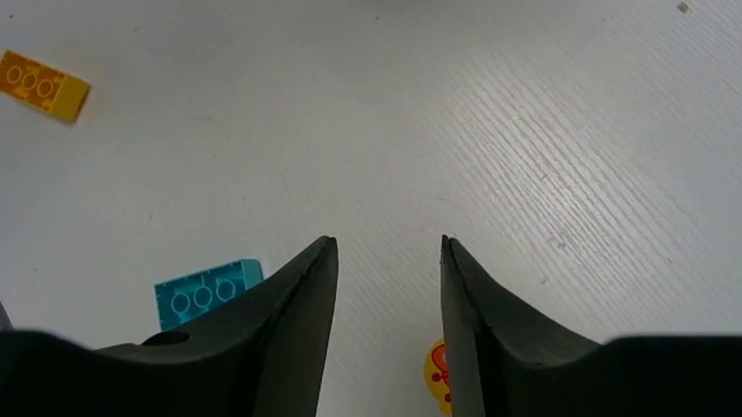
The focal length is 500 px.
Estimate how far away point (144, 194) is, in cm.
35.1
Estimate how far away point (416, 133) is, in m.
0.314
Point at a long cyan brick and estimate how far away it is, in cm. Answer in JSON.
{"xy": [206, 290], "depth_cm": 30.8}
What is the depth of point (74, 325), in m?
0.348
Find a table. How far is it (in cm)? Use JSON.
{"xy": [390, 246], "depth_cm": 30.7}
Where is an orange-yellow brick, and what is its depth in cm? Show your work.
Pixel: (42, 88)
Edge pixels: (31, 106), (48, 66)
Size in the image = √((48 - 31)² + (106 - 66)²) = 43 px
Physical size ≈ 3.2 cm
Depth = focal length × physical size / size in the image = 500 × 3.2 / 43 = 37.2 cm
